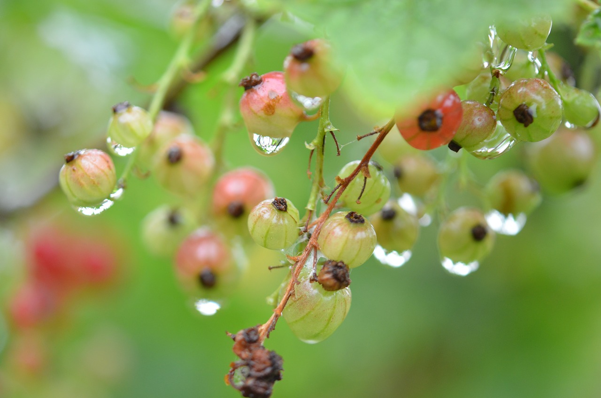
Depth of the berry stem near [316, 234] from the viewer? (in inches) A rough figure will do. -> 4 in
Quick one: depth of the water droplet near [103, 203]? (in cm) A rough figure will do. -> 13 cm
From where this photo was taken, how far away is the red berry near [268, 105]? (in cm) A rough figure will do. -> 11 cm
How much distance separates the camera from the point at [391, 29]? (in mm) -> 92 mm
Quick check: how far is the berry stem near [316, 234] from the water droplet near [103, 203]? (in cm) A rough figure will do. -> 4 cm
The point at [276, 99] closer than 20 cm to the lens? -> yes
